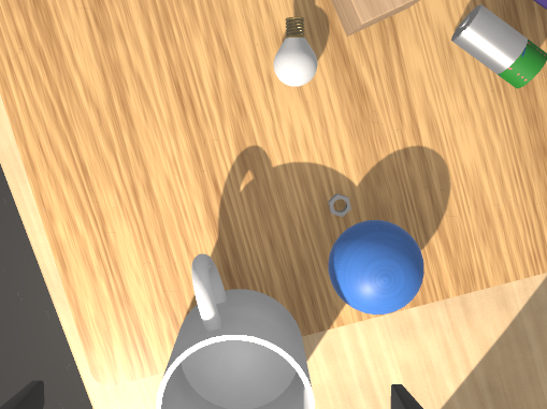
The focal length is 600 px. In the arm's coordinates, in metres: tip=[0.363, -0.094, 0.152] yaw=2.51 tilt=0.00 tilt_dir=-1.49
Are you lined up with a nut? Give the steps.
Nut: at (342, 212)
Going straight down, the gripper lands at: (241, 226)
Error right in the image ≈ 0.065 m
Error up in the image ≈ 0.010 m
Image right, in the arm's axes = (cos(yaw), sin(yaw)) = (cos(2.51), sin(2.51)) = (-0.807, 0.590)
Image up, in the arm's axes = (-sin(yaw), cos(yaw)) = (-0.590, -0.807)
Move = error right × image right + error up × image up = 0.065 × (-0.807, 0.590) + 0.010 × (-0.590, -0.807) = (-0.058, 0.030) m
Target = tip + move = (0.363, -0.094) + (-0.058, 0.030) = (0.305, -0.064) m
Distance to move = √((-0.058)² + 0.030²) = 0.065 m
Lined up (within 0.02 m)? 0.065 ≥ 0.02, so no
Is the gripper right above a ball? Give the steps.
Ball: at (376, 267)
Going straight down, the gripper lands at: (241, 226)
Error right in the image ≈ 0.077 m
Error up in the image ≈ -0.013 m
Image right, in the arm's axes = (cos(yaw), sin(yaw)) = (cos(2.51), sin(2.51)) = (-0.807, 0.590)
Image up, in the arm's axes = (-sin(yaw), cos(yaw)) = (-0.590, -0.807)
Move = error right × image right + error up × image up = 0.077 × (-0.807, 0.590) + (-0.013) × (-0.590, -0.807) = (-0.054, 0.056) m
Target = tip + move = (0.363, -0.094) + (-0.054, 0.056) = (0.309, -0.038) m
Distance to move = √((-0.054)² + 0.056²) = 0.078 m
Lined up (within 0.02 m)? 0.078 ≥ 0.02, so no
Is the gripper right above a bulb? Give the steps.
Bulb: at (294, 56)
Going straight down, the gripper lands at: (241, 226)
Error right in the image ≈ 0.032 m
Error up in the image ≈ 0.107 m
Image right, in the arm's axes = (cos(yaw), sin(yaw)) = (cos(2.51), sin(2.51)) = (-0.807, 0.590)
Image up, in the arm's axes = (-sin(yaw), cos(yaw)) = (-0.590, -0.807)
Move = error right × image right + error up × image up = 0.032 × (-0.807, 0.590) + 0.107 × (-0.590, -0.807) = (-0.089, -0.067) m
Target = tip + move = (0.363, -0.094) + (-0.089, -0.067) = (0.274, -0.161) m
Distance to move = √((-0.089)² + (-0.067)²) = 0.111 m
Lined up (within 0.02 m)? 0.111 ≥ 0.02, so no
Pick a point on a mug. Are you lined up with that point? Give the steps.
Mug: at (235, 370)
Going straight down, the gripper lands at: (241, 226)
Error right in the image ≈ -0.003 m
Error up in the image ≈ -0.098 m
Image right, in the arm's axes = (cos(yaw), sin(yaw)) = (cos(2.51), sin(2.51)) = (-0.807, 0.590)
Image up, in the arm's axes = (-sin(yaw), cos(yaw)) = (-0.590, -0.807)
Move = error right × image right + error up × image up = -0.003 × (-0.807, 0.590) + (-0.098) × (-0.590, -0.807) = (0.060, 0.077) m
Target = tip + move = (0.363, -0.094) + (0.060, 0.077) = (0.423, -0.017) m
Distance to move = √(0.060² + 0.077²) = 0.098 m
Lined up (within 0.02 m)? 0.098 ≥ 0.02, so no
